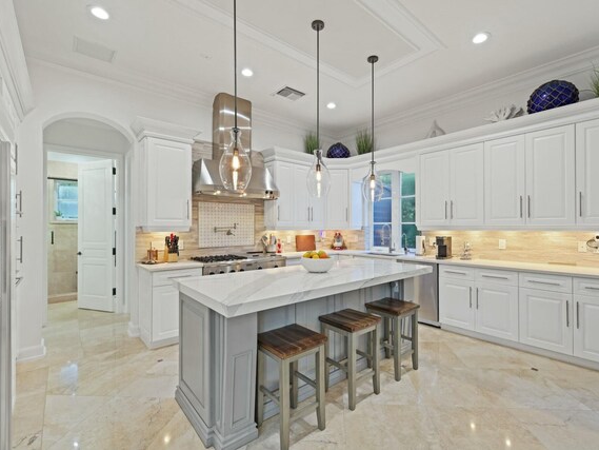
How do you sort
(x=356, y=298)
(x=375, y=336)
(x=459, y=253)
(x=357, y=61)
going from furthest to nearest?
(x=459, y=253)
(x=357, y=61)
(x=356, y=298)
(x=375, y=336)

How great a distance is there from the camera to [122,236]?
16.8 ft

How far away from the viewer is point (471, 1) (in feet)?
8.48

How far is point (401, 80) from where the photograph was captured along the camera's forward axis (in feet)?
13.1

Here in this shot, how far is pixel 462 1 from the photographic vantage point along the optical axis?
2.58 m

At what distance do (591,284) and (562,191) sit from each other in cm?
96

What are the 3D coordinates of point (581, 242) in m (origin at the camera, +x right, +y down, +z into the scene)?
(3.08, 0.20, 3.38)

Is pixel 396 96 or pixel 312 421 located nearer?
pixel 312 421

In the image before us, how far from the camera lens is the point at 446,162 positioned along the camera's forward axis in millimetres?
4246

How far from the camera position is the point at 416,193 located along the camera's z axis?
15.2ft

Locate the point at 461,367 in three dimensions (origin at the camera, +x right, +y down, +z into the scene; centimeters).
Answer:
(156, 136, 303)

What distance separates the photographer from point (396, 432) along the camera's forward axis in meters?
2.12

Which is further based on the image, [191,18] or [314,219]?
[314,219]

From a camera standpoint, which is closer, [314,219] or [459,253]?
[459,253]

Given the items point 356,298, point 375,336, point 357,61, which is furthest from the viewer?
point 357,61

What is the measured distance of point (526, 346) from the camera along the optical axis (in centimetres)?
334

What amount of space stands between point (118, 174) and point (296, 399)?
4273 mm

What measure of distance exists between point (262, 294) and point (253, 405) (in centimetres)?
73

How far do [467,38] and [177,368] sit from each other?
4.25m

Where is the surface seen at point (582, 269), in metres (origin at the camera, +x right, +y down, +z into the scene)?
(2.88, 0.45, 3.15)

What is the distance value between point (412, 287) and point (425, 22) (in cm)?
308

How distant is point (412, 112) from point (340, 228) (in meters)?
2.18

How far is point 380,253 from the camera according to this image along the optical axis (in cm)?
510
